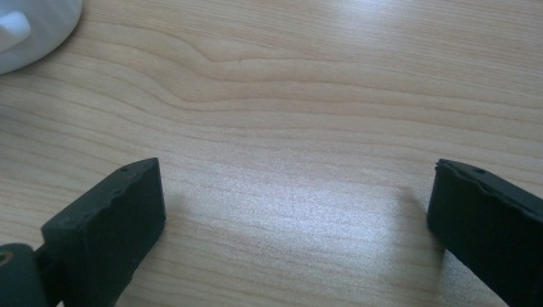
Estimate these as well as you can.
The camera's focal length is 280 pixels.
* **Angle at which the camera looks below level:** 65°
